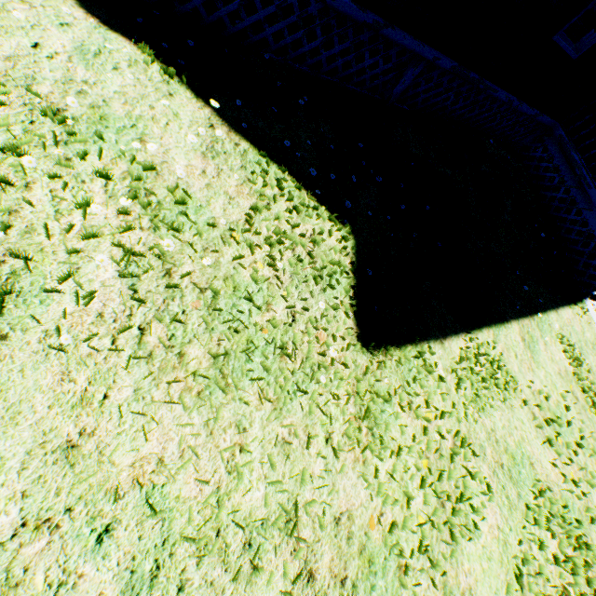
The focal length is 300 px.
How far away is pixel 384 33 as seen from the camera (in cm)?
410

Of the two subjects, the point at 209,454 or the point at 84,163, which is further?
the point at 84,163

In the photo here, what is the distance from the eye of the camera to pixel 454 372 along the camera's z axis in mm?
3965

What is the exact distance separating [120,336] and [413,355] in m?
3.08

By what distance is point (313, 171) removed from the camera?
367cm

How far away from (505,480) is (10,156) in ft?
18.3

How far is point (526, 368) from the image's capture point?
4871mm

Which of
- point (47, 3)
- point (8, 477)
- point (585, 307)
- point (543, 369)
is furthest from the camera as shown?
point (585, 307)

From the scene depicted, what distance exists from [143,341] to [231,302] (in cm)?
71

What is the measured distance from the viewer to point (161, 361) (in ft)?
6.88

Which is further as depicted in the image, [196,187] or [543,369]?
[543,369]

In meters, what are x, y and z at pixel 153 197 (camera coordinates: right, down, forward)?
(-1.19, -0.82, 2.44)

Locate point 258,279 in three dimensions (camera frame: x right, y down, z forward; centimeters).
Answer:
(-34, -16, 259)

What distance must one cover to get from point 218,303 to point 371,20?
14.0 ft

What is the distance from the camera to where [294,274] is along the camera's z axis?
2812 mm

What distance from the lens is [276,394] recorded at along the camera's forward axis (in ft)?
7.95

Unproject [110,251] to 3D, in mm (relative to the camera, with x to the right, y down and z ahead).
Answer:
(-1359, -334, 2158)

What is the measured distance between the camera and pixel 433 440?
10.0 feet

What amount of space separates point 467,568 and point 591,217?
26.1ft

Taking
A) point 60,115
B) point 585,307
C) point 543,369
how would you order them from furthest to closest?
point 585,307 → point 543,369 → point 60,115

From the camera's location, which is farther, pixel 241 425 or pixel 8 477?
pixel 241 425

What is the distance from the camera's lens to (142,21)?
318 cm

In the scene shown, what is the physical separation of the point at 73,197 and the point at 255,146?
1.93m
